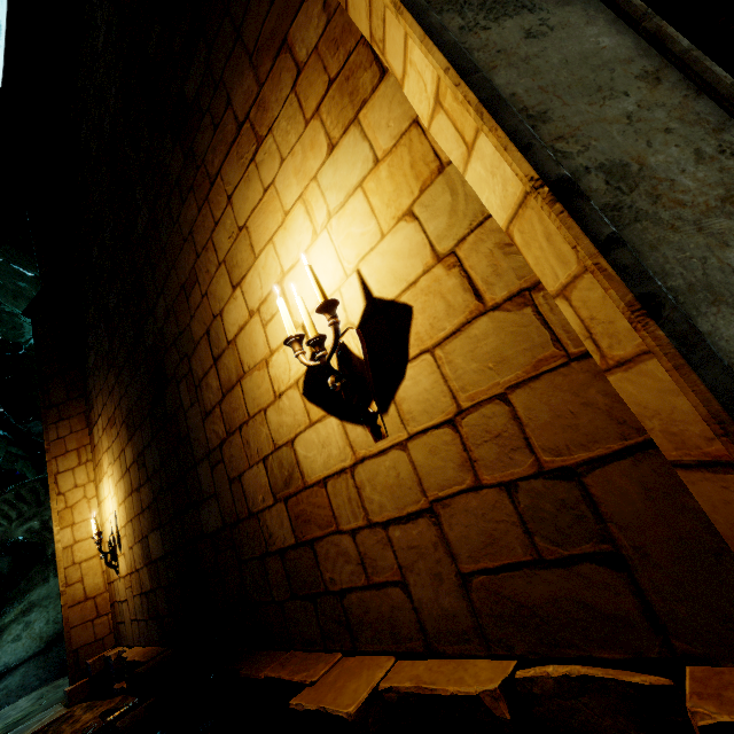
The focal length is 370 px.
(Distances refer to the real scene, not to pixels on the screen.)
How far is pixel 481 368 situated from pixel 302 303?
1.02 m

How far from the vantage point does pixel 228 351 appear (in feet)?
10.2

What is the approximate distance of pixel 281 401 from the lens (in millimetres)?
2582

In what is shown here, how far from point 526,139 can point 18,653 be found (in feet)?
44.5

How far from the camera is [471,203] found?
1.57m

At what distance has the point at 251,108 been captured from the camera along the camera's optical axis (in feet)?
9.00

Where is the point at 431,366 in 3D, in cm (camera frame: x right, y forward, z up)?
(31, 173, 0)

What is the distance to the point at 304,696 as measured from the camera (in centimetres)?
198

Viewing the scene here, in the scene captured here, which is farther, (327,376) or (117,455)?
(117,455)

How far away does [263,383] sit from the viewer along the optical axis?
275 cm

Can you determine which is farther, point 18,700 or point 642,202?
point 18,700

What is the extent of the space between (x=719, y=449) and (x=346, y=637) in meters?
2.14

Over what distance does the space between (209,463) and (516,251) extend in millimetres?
3190

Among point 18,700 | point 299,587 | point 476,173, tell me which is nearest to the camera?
point 476,173

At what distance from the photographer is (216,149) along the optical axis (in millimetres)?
3143

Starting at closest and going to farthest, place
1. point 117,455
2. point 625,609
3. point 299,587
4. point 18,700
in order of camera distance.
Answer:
point 625,609
point 299,587
point 117,455
point 18,700

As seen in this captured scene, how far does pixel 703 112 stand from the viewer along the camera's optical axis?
1.21 m

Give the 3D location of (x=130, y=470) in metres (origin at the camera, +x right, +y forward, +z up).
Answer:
(-3.40, 5.26, -1.49)

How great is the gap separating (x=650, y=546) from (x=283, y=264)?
2376mm

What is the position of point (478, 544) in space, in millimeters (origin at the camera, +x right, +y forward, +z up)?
(488, 1603, -774)

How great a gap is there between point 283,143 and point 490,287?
186 cm

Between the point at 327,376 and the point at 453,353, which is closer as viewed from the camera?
the point at 453,353

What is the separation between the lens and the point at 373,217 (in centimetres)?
195
